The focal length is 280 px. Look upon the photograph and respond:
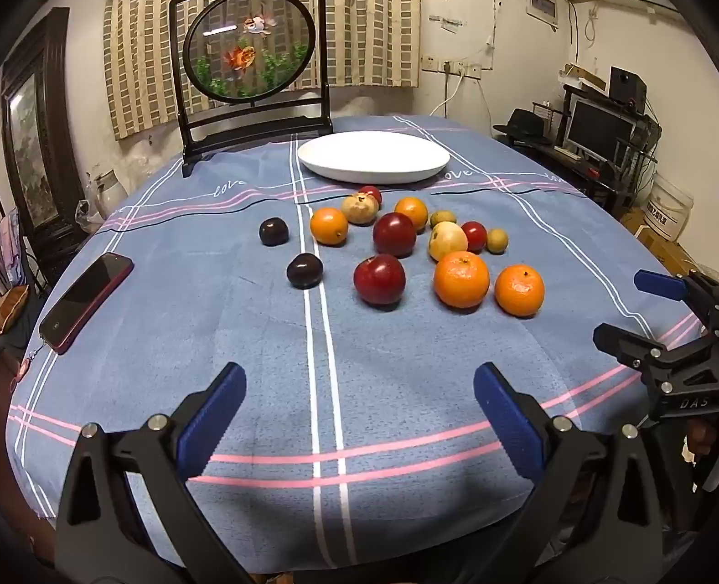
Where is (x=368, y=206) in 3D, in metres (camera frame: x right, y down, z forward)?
(0.010, -0.093, 0.294)

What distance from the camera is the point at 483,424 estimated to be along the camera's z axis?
0.133 meters

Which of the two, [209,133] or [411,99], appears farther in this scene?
[411,99]

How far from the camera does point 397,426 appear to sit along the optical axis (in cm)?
13.8

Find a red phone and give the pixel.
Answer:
[87, 302]

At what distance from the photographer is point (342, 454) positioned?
0.127 m

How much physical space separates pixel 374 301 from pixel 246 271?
5.00 inches

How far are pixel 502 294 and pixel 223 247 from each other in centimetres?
27.9

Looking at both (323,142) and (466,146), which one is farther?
(466,146)

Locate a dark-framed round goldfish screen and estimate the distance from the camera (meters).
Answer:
(251, 76), 0.451 meters

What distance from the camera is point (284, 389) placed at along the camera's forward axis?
16.0 centimetres

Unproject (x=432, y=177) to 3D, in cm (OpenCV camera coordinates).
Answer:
(11.4, -17.7, 39.8)

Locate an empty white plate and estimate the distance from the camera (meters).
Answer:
(373, 157), 0.469 meters

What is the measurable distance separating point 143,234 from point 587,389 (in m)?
0.526

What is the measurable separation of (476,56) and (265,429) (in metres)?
1.644

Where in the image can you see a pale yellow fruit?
[447,240]

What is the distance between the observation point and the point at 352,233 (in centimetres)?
29.7

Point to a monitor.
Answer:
(600, 126)

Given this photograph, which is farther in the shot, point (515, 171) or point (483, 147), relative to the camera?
point (483, 147)

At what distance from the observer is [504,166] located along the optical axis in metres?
0.449

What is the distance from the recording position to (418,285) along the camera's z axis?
0.234 m

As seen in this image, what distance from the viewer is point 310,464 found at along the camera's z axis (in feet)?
0.403
